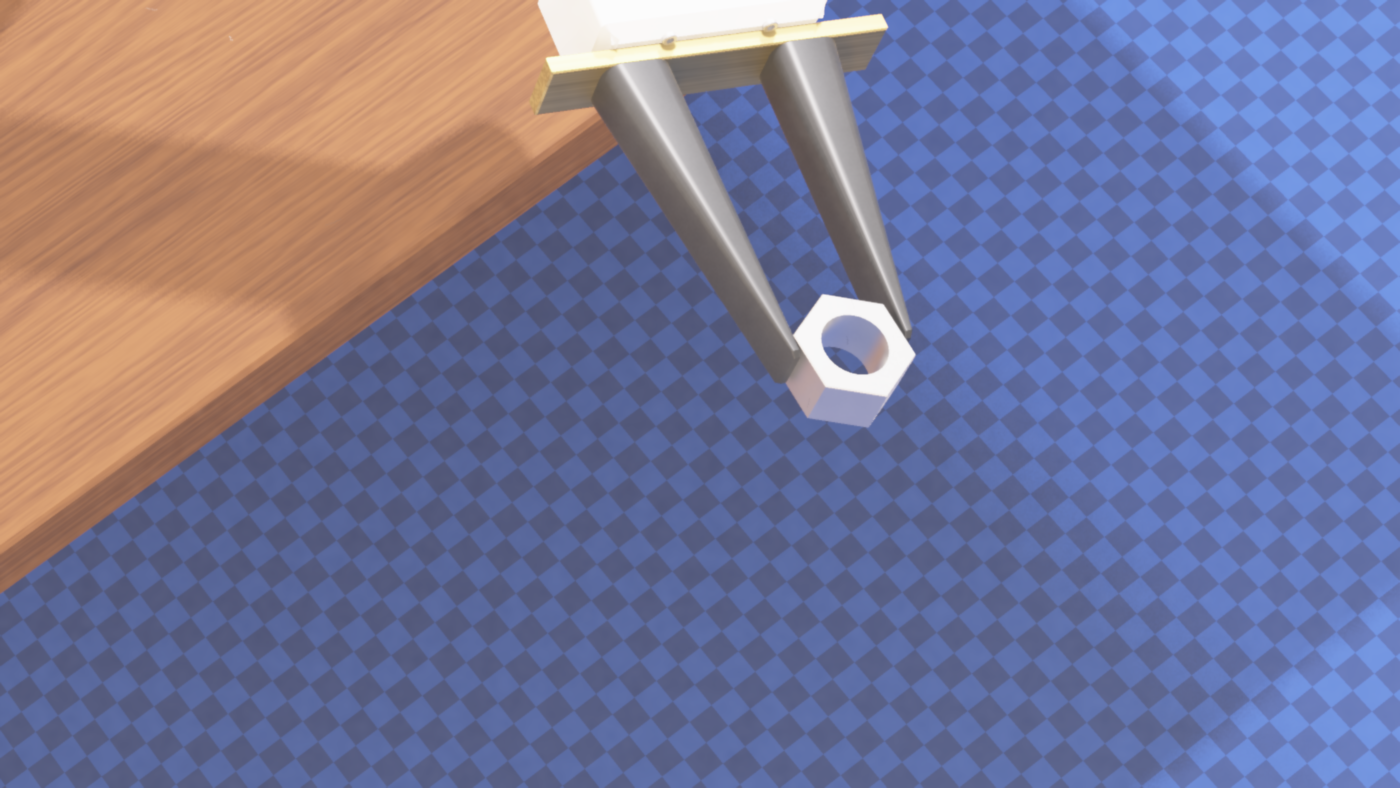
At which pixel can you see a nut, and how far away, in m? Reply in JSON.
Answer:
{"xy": [860, 338], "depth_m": 0.967}

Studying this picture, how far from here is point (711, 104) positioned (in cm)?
195.0

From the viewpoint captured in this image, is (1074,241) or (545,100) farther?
(1074,241)

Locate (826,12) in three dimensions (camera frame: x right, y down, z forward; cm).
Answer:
(7.5, -22.5, 196.6)

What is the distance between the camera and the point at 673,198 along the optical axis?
0.973 meters

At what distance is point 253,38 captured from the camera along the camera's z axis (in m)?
1.258

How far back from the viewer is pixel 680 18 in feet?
3.255

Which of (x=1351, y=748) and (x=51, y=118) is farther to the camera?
(x=1351, y=748)

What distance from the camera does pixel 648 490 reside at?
1859 mm

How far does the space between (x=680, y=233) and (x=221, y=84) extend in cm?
33.4

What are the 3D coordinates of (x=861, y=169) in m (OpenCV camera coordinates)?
(0.048, -0.067, 0.989)

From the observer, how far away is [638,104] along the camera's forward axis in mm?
977

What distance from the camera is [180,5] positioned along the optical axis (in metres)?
1.267

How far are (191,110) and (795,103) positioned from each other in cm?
33.2

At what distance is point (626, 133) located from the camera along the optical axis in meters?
0.983

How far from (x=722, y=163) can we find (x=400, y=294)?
2.356 feet

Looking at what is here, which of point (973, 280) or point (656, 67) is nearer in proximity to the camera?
point (656, 67)

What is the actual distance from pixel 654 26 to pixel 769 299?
96mm
